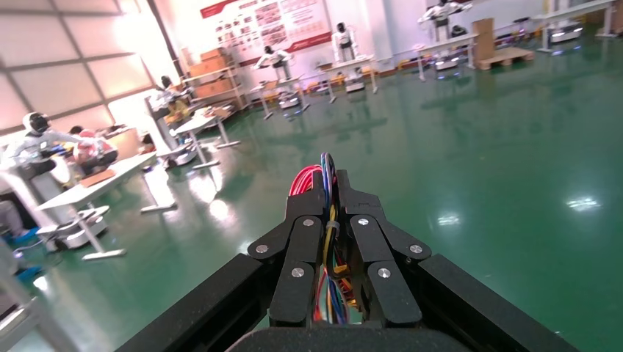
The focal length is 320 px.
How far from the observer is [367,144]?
382.0 centimetres

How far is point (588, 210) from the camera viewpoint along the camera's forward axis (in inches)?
76.06

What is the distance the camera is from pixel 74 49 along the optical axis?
19.096 ft

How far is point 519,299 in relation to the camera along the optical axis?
5.052 feet

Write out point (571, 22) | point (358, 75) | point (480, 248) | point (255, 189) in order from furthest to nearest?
point (358, 75)
point (571, 22)
point (255, 189)
point (480, 248)

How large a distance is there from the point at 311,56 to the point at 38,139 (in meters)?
5.29

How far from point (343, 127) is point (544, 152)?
104.25 inches

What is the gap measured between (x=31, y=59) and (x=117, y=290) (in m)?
4.88

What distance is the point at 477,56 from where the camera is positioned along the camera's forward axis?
5.54m

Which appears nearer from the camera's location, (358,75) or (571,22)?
(571,22)

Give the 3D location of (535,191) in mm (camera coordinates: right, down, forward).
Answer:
(1573, 84, 2229)

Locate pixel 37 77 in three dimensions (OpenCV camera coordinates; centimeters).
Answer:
(-456.4, -169.7, 526.5)

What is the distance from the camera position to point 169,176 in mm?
4872

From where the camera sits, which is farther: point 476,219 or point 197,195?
point 197,195

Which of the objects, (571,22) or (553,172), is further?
(571,22)

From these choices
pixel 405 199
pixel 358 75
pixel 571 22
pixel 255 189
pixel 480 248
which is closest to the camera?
pixel 480 248

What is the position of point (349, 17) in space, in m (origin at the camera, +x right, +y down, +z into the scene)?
(0.770, -3.314, 6.495)

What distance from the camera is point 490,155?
2.79 metres

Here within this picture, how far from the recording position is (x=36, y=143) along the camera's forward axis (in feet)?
9.93

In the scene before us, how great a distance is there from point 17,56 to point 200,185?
12.838 ft

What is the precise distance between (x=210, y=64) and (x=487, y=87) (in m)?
5.86

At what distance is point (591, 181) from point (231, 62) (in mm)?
7035

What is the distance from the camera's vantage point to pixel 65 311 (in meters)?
2.59
